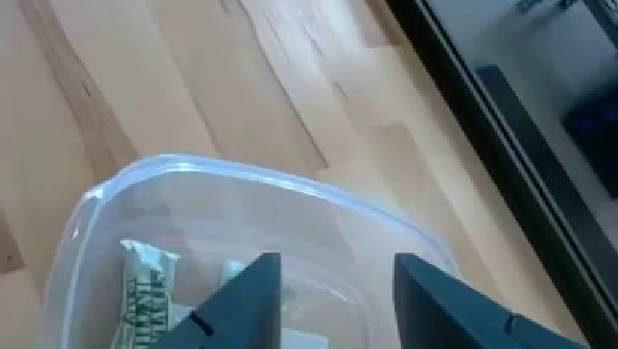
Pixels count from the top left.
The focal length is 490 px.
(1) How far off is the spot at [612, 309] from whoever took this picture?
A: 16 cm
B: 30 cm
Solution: B: 30 cm
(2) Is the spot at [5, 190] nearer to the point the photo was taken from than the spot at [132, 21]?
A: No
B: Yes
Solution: B: Yes
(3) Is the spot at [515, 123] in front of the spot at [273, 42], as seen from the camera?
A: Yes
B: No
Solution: B: No
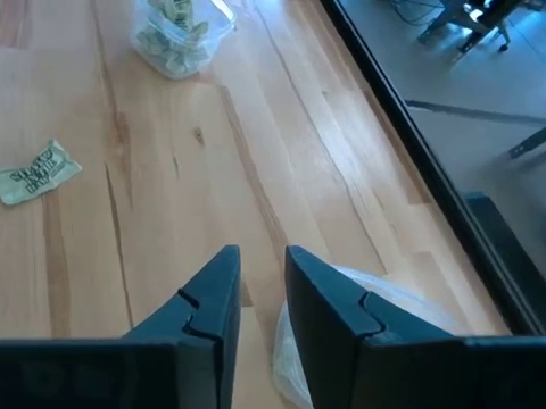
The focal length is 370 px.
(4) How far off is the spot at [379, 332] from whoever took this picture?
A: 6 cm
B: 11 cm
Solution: A: 6 cm
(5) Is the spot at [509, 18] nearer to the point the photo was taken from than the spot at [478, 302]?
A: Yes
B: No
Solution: B: No
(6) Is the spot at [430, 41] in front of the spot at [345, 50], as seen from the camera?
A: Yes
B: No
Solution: B: No
